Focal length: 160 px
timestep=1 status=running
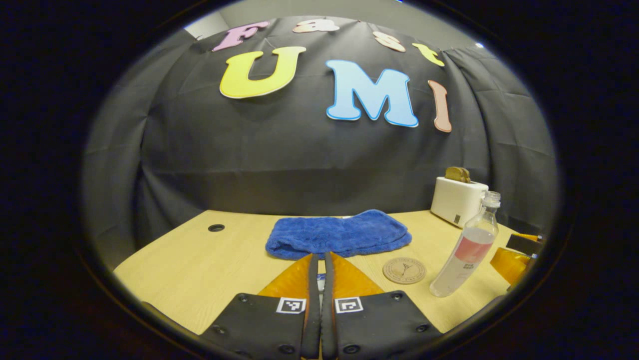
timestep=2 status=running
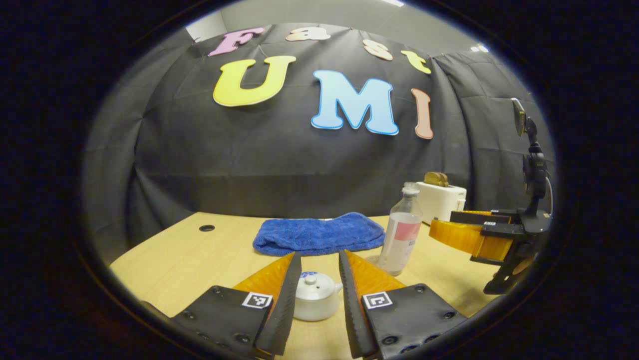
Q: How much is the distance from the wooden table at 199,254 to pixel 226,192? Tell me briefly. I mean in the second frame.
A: roughly 325 mm
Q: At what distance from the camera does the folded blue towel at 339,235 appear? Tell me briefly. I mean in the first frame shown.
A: 375 mm or so.
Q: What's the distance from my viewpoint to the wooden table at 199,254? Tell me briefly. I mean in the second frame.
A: 276 mm from the camera.
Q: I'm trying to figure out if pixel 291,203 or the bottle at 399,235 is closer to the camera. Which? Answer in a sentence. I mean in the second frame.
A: It looks like the bottle at 399,235 is nearer.
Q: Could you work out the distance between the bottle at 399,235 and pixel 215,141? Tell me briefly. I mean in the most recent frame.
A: Roughly 663 mm.
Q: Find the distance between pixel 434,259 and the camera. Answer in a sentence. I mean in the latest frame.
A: I'd estimate 286 mm.
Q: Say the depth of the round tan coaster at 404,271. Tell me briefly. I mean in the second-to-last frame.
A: 249 mm or so.
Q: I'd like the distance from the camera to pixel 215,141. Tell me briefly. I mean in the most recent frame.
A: Looks like 501 mm.
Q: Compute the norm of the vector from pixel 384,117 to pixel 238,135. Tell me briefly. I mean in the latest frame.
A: approx 612 mm
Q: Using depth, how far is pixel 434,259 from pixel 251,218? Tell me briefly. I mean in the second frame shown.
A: Roughly 638 mm in a straight line.
